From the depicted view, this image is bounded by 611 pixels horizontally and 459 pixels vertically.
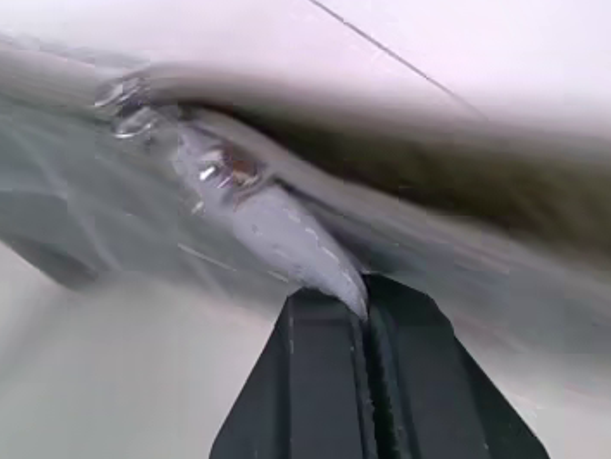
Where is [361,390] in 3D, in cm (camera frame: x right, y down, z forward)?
(0.6, 1.7, 7.0)

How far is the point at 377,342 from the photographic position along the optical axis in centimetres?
7.5

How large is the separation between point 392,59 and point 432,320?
252 millimetres

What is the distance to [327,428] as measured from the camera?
64 mm

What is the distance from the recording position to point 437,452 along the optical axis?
0.063 metres

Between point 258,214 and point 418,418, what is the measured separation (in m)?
0.031

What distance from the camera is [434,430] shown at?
0.211 ft

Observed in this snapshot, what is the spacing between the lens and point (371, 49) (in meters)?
0.316

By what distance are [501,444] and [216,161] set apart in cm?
4.6

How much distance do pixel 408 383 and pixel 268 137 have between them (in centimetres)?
3.8

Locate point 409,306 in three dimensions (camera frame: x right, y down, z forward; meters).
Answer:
(0.012, 0.009, 0.079)

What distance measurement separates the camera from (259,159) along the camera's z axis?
85mm

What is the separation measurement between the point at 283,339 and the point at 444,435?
0.020 m

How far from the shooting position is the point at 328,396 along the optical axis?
67 mm

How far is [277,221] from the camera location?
8.3 centimetres

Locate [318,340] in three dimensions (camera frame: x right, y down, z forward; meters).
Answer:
(0.001, 0.012, 0.073)

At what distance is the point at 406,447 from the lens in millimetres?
64

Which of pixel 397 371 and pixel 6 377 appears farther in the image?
pixel 6 377

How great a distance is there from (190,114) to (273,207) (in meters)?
0.016
